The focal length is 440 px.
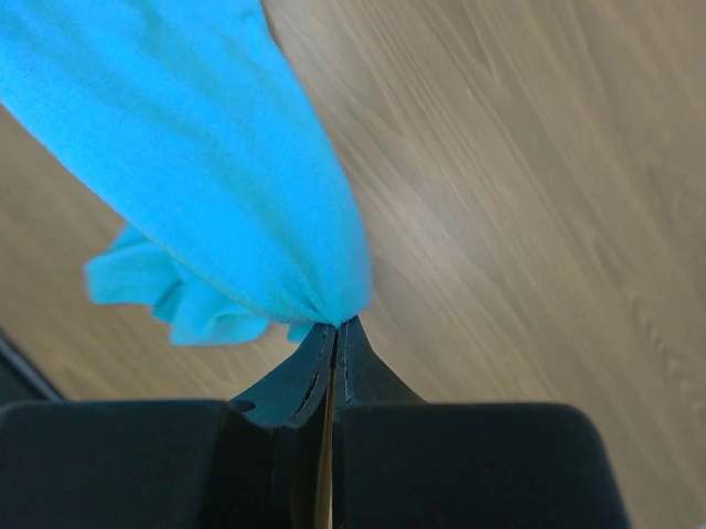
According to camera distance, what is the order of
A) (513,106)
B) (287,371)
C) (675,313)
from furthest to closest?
(675,313) > (513,106) > (287,371)

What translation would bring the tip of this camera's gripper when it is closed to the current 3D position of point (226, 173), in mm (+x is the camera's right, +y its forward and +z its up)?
(-79, 135, 81)

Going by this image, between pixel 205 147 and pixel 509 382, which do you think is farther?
pixel 509 382

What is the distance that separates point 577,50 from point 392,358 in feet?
0.83

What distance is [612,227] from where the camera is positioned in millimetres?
317

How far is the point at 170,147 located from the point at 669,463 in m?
0.46

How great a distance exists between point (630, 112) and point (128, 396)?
42.4 centimetres

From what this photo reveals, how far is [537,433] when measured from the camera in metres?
0.03

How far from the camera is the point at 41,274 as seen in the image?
0.31m

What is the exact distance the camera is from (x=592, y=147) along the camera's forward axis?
0.30m

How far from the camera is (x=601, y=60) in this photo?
29.3 cm

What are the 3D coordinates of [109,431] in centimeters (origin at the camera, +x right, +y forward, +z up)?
(-1.9, 3.3, -1.2)

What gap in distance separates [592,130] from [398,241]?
156 mm

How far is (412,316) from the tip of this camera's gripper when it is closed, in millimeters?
186

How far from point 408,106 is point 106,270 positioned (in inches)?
9.47

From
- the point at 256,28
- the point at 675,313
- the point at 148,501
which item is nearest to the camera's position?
the point at 148,501

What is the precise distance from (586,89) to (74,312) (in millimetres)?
400

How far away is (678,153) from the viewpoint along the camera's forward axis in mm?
307

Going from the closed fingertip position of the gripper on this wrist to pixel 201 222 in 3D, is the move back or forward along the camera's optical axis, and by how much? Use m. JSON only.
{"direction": "forward", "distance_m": 0.135}

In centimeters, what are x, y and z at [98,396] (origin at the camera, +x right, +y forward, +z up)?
(-19.9, 33.5, -10.0)

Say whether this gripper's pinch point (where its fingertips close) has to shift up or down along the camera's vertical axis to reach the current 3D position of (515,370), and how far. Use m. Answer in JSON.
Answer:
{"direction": "down", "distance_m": 0.061}

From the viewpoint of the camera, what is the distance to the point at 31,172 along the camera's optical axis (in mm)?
300

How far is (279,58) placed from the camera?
0.28m

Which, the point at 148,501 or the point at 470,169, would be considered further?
the point at 470,169

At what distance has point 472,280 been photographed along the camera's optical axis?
1.060ft

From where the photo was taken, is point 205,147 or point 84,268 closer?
point 205,147

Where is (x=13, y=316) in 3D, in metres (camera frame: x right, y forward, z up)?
(-0.254, 0.320, -0.036)
